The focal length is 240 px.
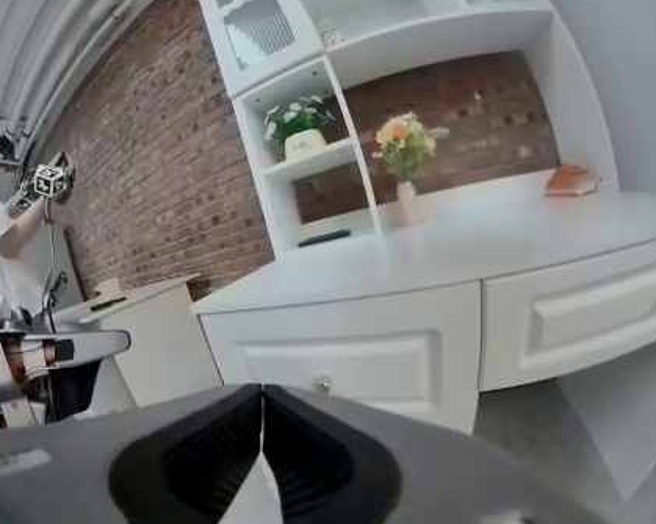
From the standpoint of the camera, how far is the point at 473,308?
246 mm

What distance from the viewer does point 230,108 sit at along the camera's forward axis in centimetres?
87.7

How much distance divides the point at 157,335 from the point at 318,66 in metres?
1.085

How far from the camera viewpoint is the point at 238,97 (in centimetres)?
57.0

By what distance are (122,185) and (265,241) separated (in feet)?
3.424

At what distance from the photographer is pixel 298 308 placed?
28.7 cm

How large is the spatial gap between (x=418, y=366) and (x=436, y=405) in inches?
2.86

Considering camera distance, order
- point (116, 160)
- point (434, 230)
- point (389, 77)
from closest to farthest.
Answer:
point (434, 230) < point (389, 77) < point (116, 160)

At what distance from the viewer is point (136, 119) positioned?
949 mm

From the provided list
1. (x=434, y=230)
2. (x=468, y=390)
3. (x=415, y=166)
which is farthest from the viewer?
(x=415, y=166)

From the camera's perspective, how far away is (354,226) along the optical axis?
0.831 m

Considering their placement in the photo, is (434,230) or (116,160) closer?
(434,230)

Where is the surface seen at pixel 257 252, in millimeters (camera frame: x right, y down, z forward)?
(-306, -42, 1008)

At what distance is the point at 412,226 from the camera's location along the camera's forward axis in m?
0.686

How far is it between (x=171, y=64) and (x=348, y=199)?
117.8cm

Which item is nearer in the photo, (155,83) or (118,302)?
(118,302)

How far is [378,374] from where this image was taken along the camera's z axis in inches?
11.42

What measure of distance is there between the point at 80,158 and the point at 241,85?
5.625ft

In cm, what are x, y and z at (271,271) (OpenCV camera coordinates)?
(-11.9, 2.0, 49.7)

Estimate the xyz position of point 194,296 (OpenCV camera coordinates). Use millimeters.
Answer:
(-708, 190, 1131)

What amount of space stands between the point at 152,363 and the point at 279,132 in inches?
37.51

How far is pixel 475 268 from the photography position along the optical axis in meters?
0.264

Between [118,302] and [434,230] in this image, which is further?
[118,302]
